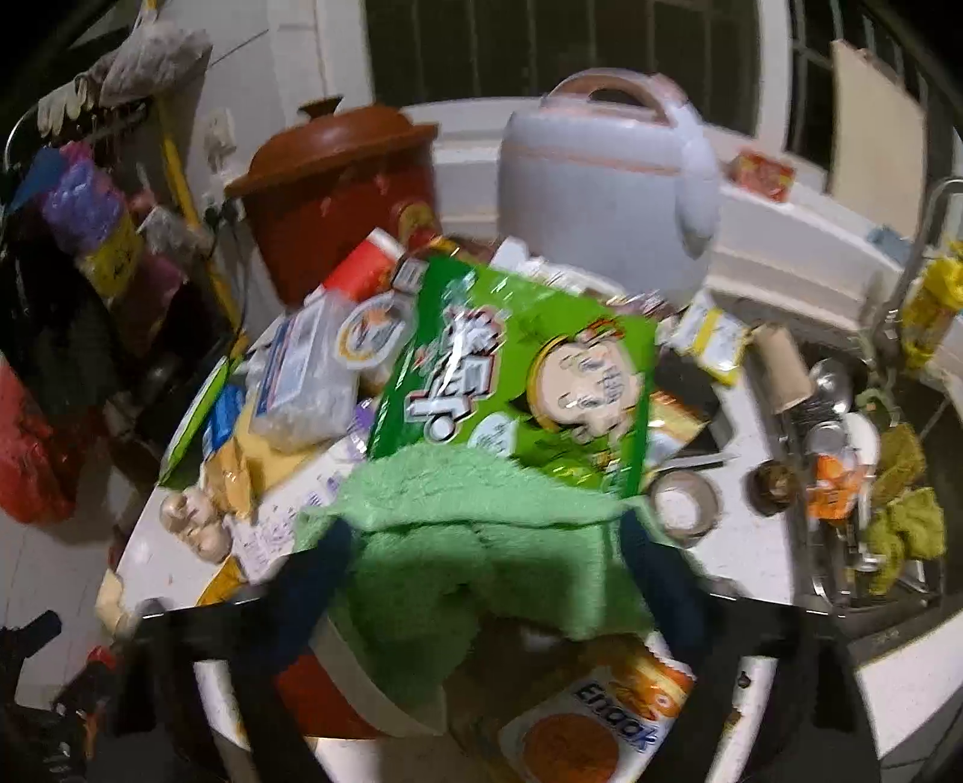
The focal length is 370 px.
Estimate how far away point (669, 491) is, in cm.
21.1
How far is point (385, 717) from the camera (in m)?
0.09
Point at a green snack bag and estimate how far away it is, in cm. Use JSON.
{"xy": [510, 365], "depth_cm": 16.6}
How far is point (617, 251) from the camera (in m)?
0.24
